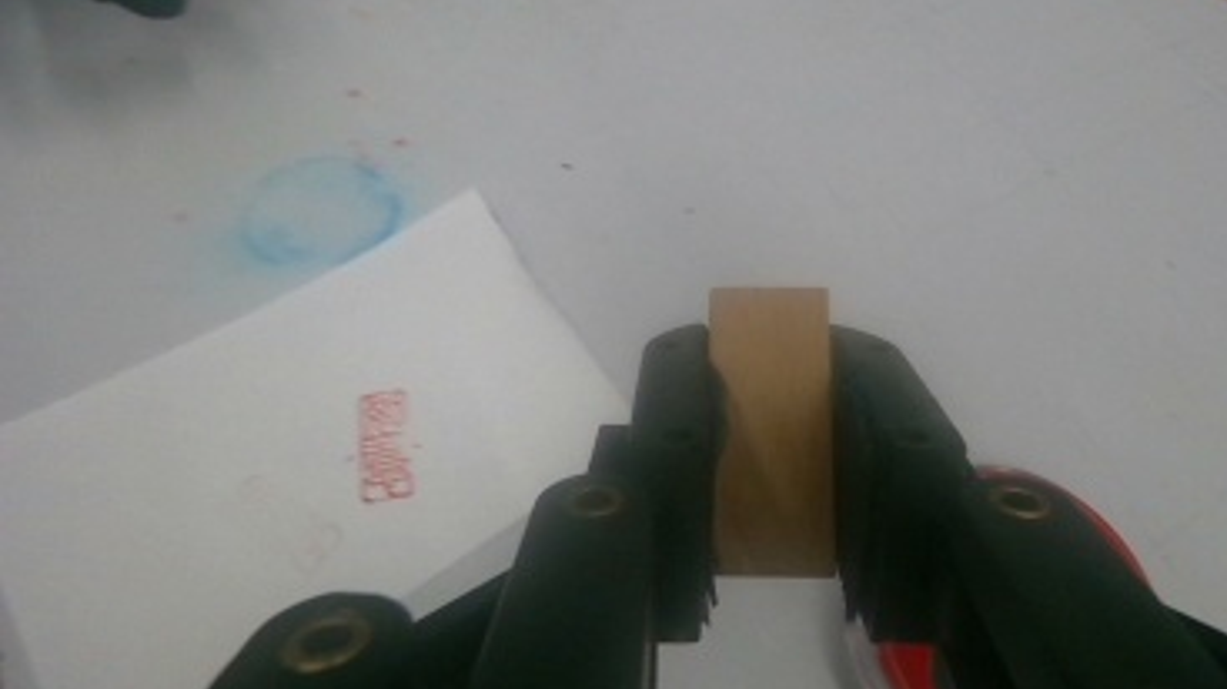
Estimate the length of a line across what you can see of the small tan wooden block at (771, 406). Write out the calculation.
Physical size ~ 3.8 cm
Endpoints: (768, 291), (776, 572)
Apparent size = sqrt((776 - 768)**2 + (572 - 291)**2) = 281 px
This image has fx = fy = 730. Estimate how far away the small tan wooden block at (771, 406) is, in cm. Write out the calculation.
Depth = focal length * physical size / apparent size = 730 * 3.8 / 281 = 9.9 cm
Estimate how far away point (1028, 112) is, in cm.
28.3
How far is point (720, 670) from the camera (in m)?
0.181
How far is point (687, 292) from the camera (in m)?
0.231
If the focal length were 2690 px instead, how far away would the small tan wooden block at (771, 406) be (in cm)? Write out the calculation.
Depth = focal length * physical size / apparent size = 2690 * 3.8 / 281 = 36.4 cm
